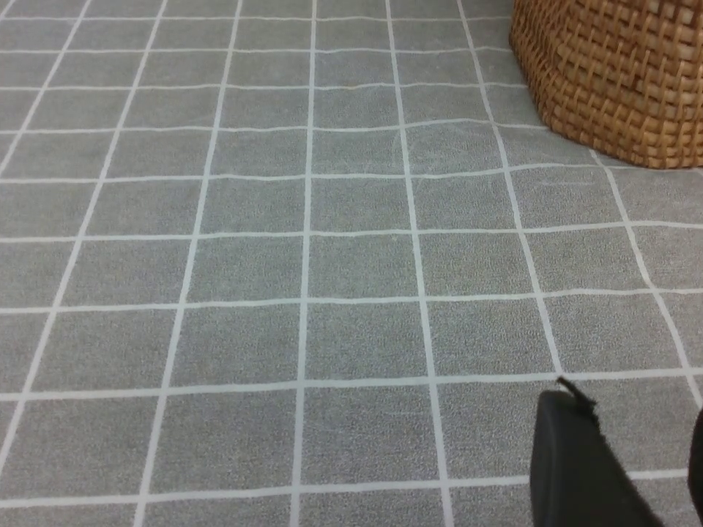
point (140, 80) distance from viewpoint:
372 mm
point-to-point distance point (556, 478)–point (642, 316):
196 mm
nearer to lens (point (527, 347) / point (556, 478)):
Point (556, 478)
far object point (523, 188) vs point (70, 345):
Point (523, 188)
